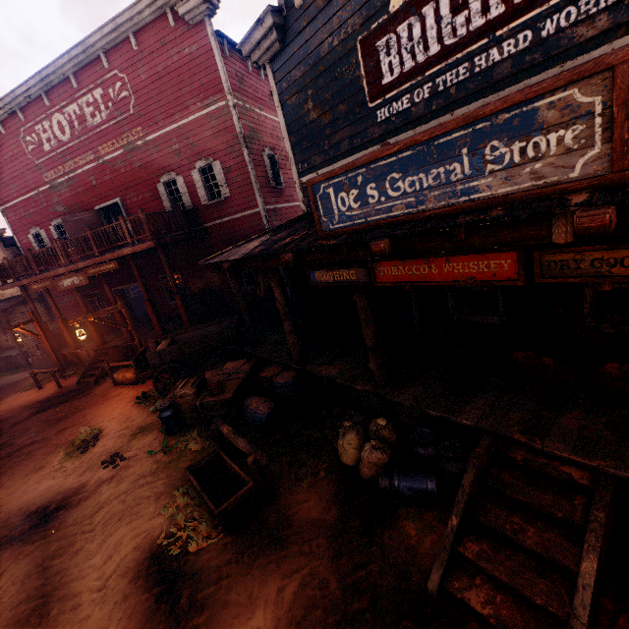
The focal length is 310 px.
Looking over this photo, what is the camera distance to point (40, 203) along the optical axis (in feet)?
54.9

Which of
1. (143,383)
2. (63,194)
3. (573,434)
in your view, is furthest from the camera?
(63,194)

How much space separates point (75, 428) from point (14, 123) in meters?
15.9

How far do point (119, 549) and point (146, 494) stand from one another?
106 centimetres

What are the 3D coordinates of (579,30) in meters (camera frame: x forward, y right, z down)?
(3.57, 3.01, -3.22)

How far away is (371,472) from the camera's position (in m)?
5.02

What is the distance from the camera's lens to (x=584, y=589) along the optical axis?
2.75 m

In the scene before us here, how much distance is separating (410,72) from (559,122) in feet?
11.3

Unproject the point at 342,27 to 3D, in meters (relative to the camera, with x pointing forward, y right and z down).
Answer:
(5.55, 0.49, -5.07)

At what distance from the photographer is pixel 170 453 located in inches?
282

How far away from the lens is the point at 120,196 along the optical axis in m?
14.9

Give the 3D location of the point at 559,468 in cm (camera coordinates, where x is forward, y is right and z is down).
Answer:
(353, 275, 173)

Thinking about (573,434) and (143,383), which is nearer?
(573,434)

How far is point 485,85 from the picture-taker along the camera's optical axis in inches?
172

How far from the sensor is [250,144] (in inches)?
498

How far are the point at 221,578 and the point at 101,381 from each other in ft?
38.9

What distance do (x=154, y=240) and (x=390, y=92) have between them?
9.29 metres

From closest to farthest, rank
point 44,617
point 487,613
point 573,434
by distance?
point 487,613 → point 573,434 → point 44,617

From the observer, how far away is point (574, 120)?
96.4 inches

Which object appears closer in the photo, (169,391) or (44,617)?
(44,617)

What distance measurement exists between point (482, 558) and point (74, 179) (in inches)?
804

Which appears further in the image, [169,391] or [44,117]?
[44,117]

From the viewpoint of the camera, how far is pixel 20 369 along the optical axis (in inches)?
766
